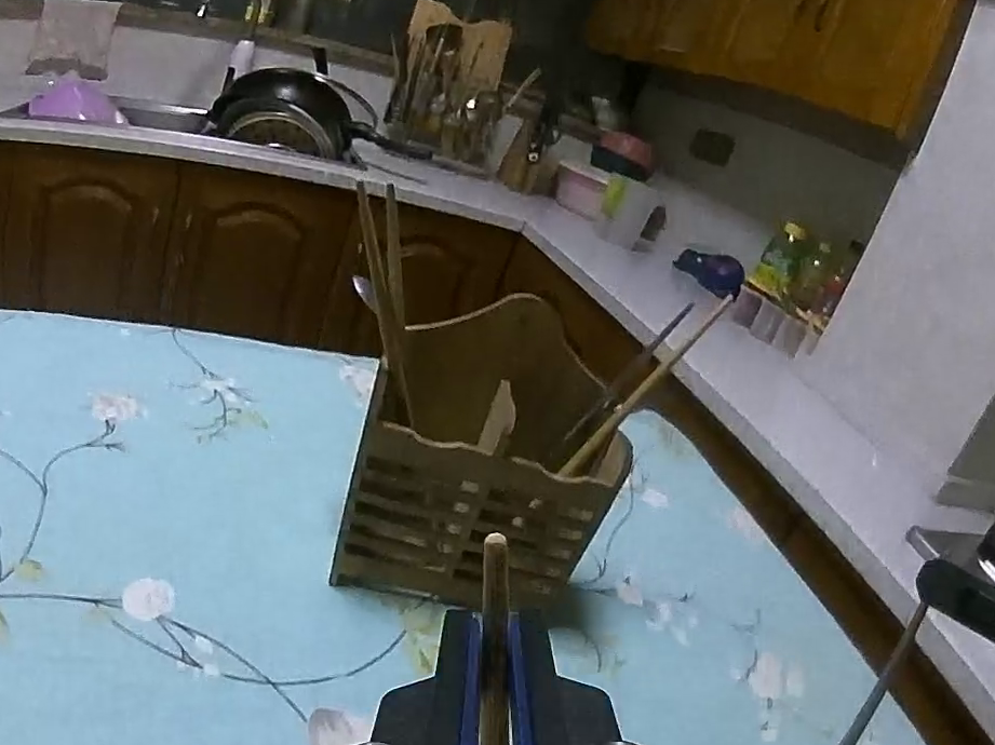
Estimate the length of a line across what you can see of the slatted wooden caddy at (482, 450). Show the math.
Real size ≈ 16.1 cm
Edges: (365, 423), (623, 483)
Size in the image = √((623 − 365)² + (483 − 423)²) = 265 px
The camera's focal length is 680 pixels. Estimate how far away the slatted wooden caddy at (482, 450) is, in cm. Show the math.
Depth = focal length × real size / size in the image = 680 × 16.1 / 265 = 41.3 cm
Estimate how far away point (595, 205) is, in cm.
165.3
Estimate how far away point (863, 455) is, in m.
0.92
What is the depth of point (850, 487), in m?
0.79
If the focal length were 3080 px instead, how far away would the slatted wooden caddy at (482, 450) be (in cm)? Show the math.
Depth = focal length × real size / size in the image = 3080 × 16.1 / 265 = 187.1 cm
